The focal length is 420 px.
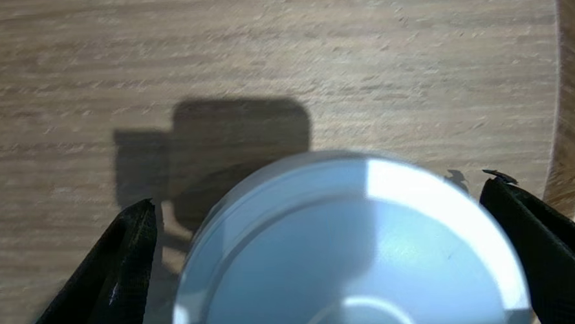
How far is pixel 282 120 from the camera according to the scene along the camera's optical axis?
0.142 meters

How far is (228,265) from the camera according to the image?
0.079 m

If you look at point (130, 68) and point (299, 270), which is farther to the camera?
point (130, 68)

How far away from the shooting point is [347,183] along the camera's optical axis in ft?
0.270

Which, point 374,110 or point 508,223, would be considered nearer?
point 508,223

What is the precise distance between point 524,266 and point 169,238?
0.339ft

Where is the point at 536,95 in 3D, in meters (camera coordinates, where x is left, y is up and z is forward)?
(-0.081, 0.021, 0.147)

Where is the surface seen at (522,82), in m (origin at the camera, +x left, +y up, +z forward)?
(-0.077, 0.026, 0.147)

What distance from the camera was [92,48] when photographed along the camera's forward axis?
13.9 cm

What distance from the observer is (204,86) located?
14.1 centimetres

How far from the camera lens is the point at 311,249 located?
0.079 metres

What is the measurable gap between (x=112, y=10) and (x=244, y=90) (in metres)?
0.052

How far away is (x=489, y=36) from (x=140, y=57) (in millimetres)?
115

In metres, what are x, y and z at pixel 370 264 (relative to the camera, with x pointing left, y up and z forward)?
(-0.016, -0.020, 0.080)

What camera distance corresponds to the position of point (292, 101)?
142 millimetres

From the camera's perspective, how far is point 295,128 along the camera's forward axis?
0.467 ft

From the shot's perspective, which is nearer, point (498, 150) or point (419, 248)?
point (419, 248)

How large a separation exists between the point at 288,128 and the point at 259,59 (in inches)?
0.97

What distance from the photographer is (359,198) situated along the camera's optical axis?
8.1 cm

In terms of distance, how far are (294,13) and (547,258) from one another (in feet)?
0.330

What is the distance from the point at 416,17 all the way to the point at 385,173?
81 mm
